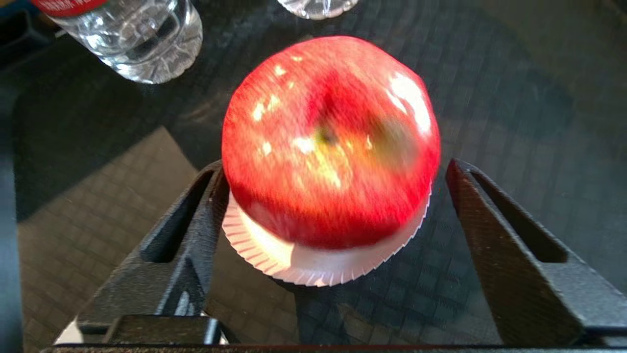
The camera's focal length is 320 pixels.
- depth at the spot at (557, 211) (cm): 13
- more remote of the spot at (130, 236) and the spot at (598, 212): spot at (130, 236)
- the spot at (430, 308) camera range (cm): 13
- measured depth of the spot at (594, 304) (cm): 6
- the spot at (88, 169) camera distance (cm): 19
